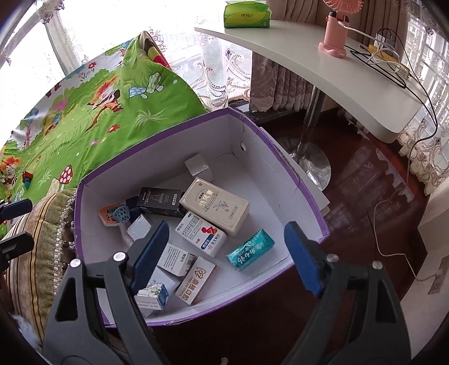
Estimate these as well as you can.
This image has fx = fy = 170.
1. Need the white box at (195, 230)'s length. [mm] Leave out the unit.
71
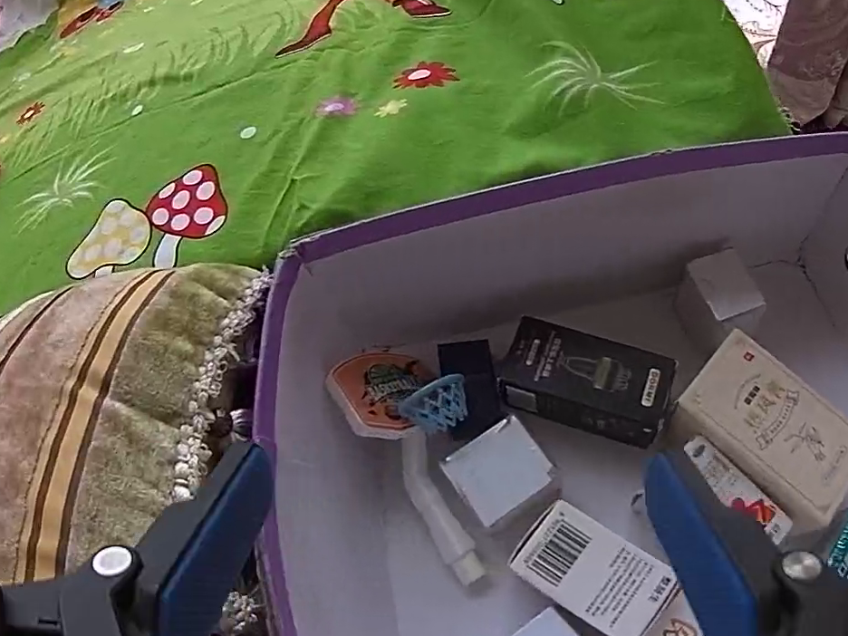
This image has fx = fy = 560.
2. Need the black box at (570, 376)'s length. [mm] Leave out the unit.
82
